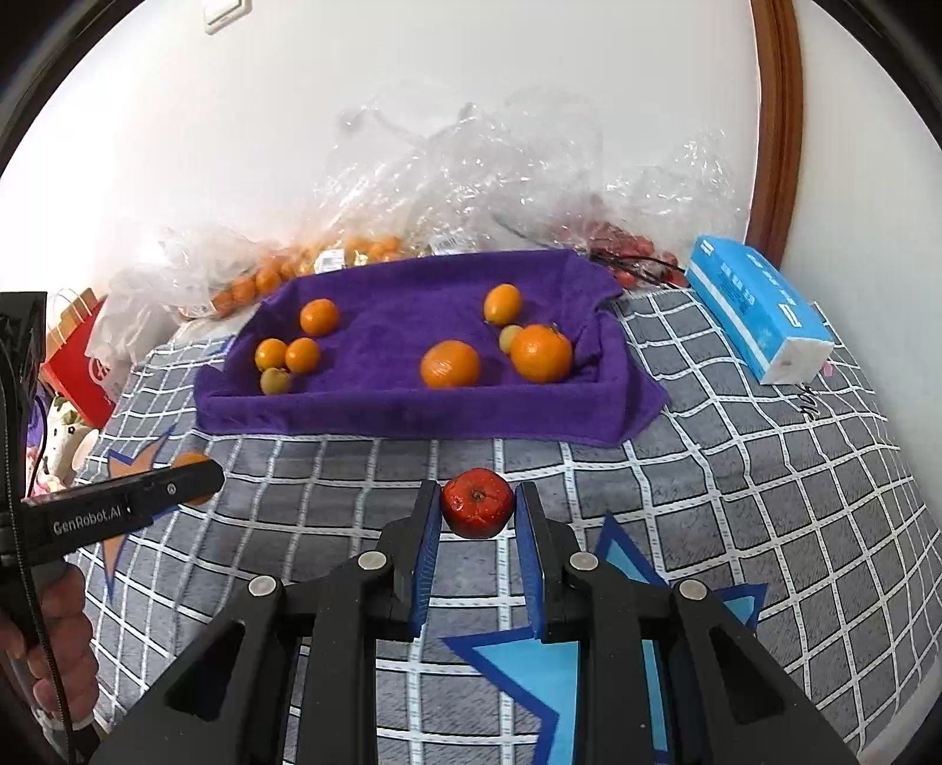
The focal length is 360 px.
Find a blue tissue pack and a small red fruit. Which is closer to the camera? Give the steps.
Blue tissue pack: at (756, 305), depth ≈ 22.5 cm
Small red fruit: at (477, 509), depth ≈ 10.7 cm
Compare the depths: 10.7 < 22.5
Closer: small red fruit
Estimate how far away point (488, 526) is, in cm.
10.8
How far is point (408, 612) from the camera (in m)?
0.06
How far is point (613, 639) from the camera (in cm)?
5.1
